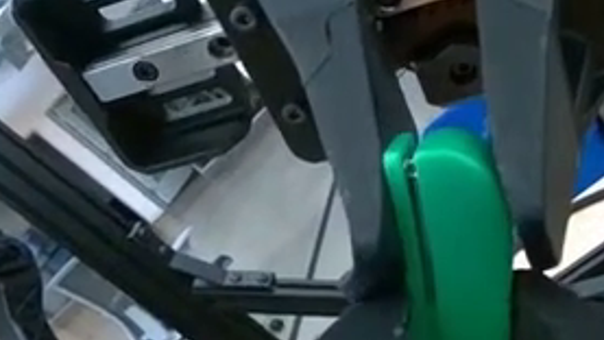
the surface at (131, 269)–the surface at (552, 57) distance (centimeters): 45
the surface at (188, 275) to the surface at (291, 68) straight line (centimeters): 40
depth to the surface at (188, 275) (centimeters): 53
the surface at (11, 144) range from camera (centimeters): 51
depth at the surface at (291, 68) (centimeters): 15
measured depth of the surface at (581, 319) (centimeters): 8
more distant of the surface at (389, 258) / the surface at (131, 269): surface at (131, 269)
